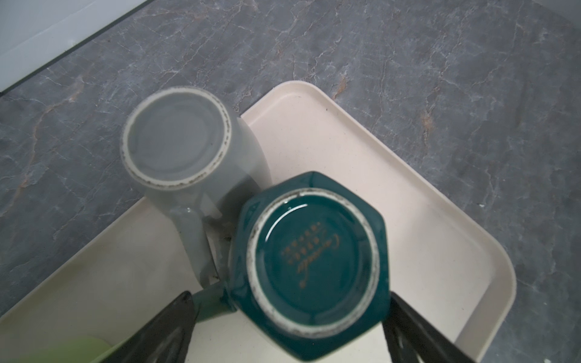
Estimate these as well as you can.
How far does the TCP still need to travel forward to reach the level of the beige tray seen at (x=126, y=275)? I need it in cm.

The forward distance from the fingertips along the gripper's axis to the beige tray seen at (x=126, y=275) is 6.2 cm.

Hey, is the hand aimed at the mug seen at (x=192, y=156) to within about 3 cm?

Nope.

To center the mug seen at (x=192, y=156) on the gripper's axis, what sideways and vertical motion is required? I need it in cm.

Aligning the claw with the mug seen at (x=192, y=156) in the gripper's own frame takes 4.5 cm left and 5.5 cm up.

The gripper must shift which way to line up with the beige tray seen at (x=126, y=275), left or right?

Relative to the gripper, the beige tray seen at (x=126, y=275) is on the left.

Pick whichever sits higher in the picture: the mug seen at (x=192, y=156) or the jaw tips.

In the picture, the mug seen at (x=192, y=156) appears higher than the jaw tips.

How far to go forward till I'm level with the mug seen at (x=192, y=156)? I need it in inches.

Depth-wise, along the approach, the mug seen at (x=192, y=156) lies in front of the fingers by 1.1 in.

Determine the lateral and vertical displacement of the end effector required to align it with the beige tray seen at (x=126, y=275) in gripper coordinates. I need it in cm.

The in-plane displacement from the gripper axis to the beige tray seen at (x=126, y=275) amounts to 14.2 cm left and 5.9 cm down.

